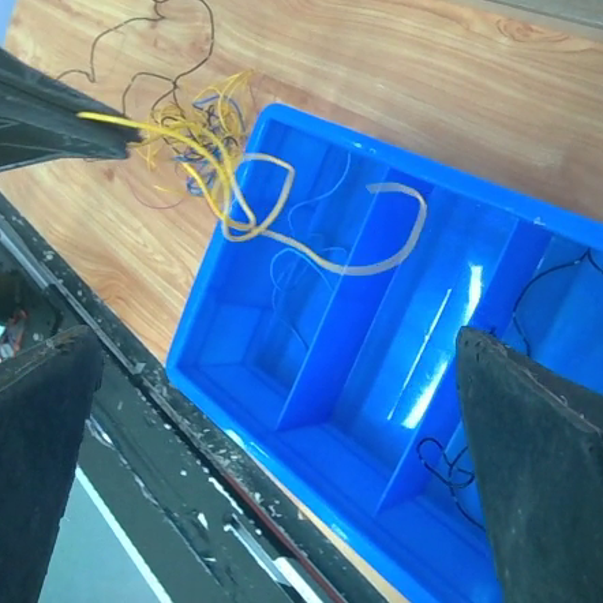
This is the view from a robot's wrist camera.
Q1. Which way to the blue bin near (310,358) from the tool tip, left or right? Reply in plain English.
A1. Right for the blue bin near (310,358).

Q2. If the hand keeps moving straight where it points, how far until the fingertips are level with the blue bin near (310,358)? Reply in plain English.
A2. 11.0cm from the fingertips.

